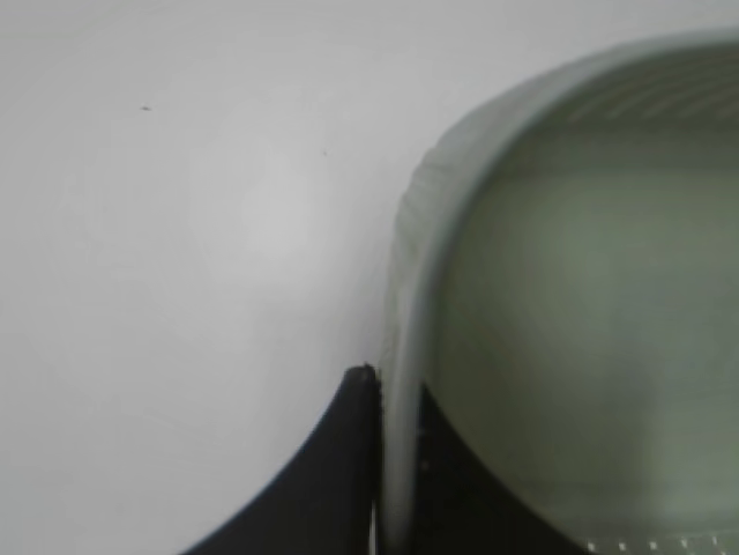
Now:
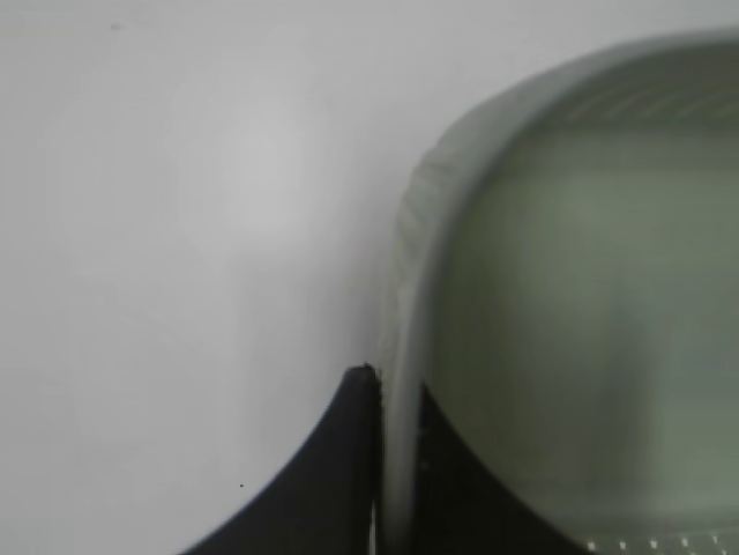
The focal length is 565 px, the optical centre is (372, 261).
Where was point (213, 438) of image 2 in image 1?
[239, 480]
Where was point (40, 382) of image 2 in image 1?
[84, 431]
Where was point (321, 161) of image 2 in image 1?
[332, 223]
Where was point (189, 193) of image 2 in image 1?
[218, 256]
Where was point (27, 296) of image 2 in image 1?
[74, 353]
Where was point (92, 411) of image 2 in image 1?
[131, 456]
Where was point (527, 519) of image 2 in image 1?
on the gripper
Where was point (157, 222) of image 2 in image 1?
[190, 282]
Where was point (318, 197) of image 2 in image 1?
[330, 255]
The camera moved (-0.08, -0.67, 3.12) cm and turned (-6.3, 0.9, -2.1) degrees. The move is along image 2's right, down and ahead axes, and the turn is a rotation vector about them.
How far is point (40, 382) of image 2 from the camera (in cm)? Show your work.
In image 1: (84, 431)
Lens distortion: small
With the camera's turn undone = (84, 431) rotated by (6.3, -0.9, 2.1) degrees = (75, 356)
Shift in x = 75 - 40 = 35 px
Pixels from centre = 75 - 372 = -297 px
Depth = (focal length * move right - pixels from centre * move ahead) / shift = (565 * (-0.08) - (-297) * 3.12) / 35 = (-45.2 - (-926.64)) / 35 = 881.44 / 35 = 25.2 cm
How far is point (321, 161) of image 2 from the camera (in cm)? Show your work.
In image 1: (332, 223)
Lens distortion: small
With the camera's turn undone = (332, 223) rotated by (6.3, -0.9, 2.1) degrees = (325, 158)
Shift in x = 325 - 321 = 4 px, too small to triangulate
Depth ≈ 24.8 cm
